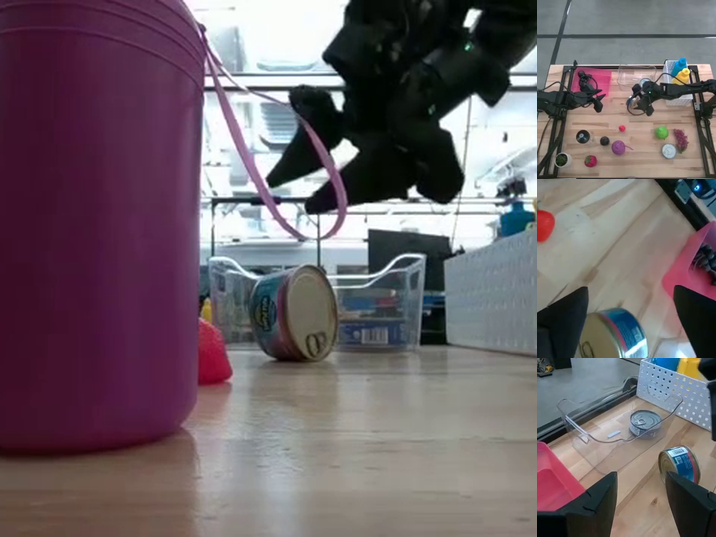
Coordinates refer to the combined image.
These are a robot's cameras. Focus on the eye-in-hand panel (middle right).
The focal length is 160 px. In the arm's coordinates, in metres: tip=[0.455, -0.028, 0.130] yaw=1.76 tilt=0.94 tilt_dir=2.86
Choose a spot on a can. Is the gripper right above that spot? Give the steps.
Can: at (612, 333)
Where the gripper would land: (573, 318)
Error right in the image ≈ 0.017 m
Error up in the image ≈ -0.022 m
Image right, in the arm's axes = (cos(yaw), sin(yaw)) = (cos(1.76), sin(1.76)) = (-0.188, 0.982)
Image up, in the arm's axes = (-sin(yaw), cos(yaw)) = (-0.982, -0.188)
Move = error right * image right + error up * image up = 0.017 * (-0.188, 0.982) + (-0.022) * (-0.982, -0.188) = (0.018, 0.021) m
New position = tip + move = (0.455, -0.028) + (0.018, 0.021) = (0.473, -0.007) m
Length of the move = sqrt(0.018^2 + 0.021^2) = 0.028 m
Lined up (within 0.02 m)? 0.028 >= 0.02, so no
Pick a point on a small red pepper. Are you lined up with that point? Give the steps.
Small red pepper: at (537, 225)
Where the gripper would land: (573, 318)
Error right in the image ≈ -0.069 m
Error up in the image ≈ 0.104 m
Image right, in the arm's axes = (cos(yaw), sin(yaw)) = (cos(1.76), sin(1.76)) = (-0.188, 0.982)
Image up, in the arm's axes = (-sin(yaw), cos(yaw)) = (-0.982, -0.188)
Move = error right * image right + error up * image up = -0.069 * (-0.188, 0.982) + 0.104 * (-0.982, -0.188) = (-0.089, -0.087) m
New position = tip + move = (0.455, -0.028) + (-0.089, -0.087) = (0.366, -0.115) m
Length of the move = sqrt((-0.089)^2 + (-0.087)^2) = 0.124 m
Lined up (within 0.02 m)? 0.124 >= 0.02, so no
